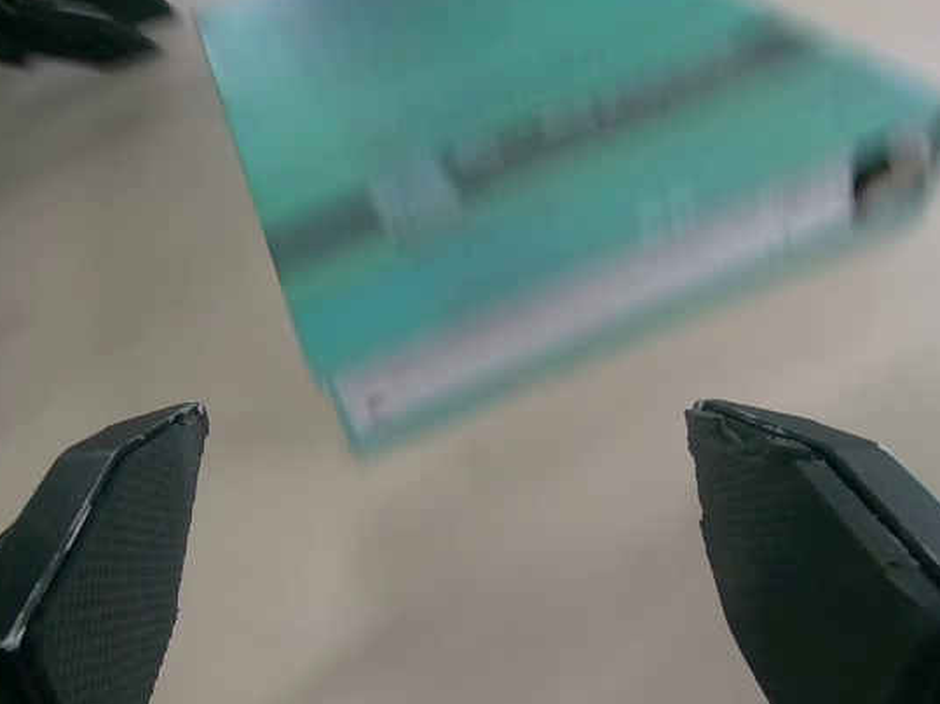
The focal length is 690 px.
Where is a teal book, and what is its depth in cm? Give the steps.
Location: (525, 147)
Edges: (266, 238), (797, 26)
Size in pixels = √((797 − 266)² + (238 − 26)²) = 572 px
Actual size ≈ 15.9 cm
Depth = focal length × actual size / size in pixels = 690 × 15.9 / 572 = 19.2 cm
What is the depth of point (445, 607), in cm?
13.8
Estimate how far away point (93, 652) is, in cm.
6.3
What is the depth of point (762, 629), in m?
0.078
